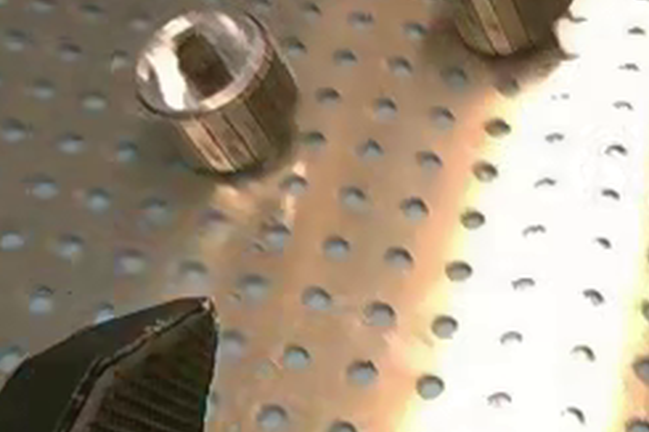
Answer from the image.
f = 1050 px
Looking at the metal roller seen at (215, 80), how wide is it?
Around 3.2 cm.
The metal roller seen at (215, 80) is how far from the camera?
Around 26.7 cm.
